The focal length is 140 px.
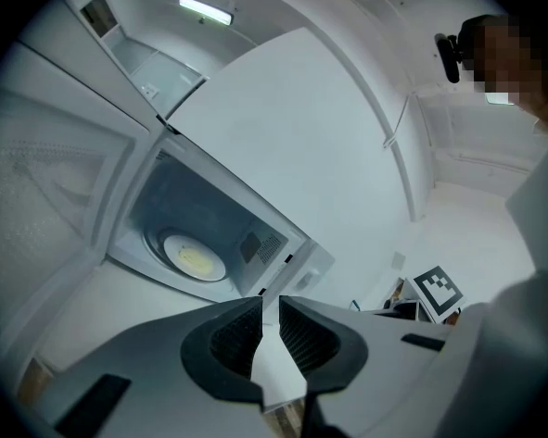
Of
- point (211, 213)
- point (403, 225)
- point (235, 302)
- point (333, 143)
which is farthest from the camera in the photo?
point (403, 225)

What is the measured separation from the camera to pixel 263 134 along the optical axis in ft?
1.88

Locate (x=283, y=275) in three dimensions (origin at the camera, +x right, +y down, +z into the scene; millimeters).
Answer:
(21, 129, 304)

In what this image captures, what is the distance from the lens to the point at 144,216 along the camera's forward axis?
26.9cm

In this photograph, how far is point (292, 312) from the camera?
0.278ft

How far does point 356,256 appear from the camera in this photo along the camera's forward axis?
1.04 meters

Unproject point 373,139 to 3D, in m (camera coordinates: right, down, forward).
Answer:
(0.707, -0.582, 0.816)

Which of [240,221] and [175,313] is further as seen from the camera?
[240,221]

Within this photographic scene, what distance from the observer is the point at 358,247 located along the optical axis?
1.01m

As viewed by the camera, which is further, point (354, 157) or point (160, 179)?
point (354, 157)

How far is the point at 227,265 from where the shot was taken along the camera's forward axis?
1.251 ft

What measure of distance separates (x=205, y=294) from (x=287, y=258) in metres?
0.20

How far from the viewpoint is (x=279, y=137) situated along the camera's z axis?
601 millimetres

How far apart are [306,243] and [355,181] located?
2.495 ft

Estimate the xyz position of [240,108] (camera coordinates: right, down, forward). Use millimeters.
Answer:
(-141, -475, 511)

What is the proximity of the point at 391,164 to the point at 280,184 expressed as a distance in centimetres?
106.4

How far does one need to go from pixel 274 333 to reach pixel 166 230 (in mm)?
394

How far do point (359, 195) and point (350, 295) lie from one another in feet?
3.32

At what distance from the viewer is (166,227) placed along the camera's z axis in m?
0.33

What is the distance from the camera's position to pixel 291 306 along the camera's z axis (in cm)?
8.6

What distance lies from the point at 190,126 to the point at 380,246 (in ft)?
5.51

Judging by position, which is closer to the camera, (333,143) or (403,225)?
(333,143)

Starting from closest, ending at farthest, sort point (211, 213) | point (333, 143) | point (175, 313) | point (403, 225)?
point (175, 313)
point (211, 213)
point (333, 143)
point (403, 225)
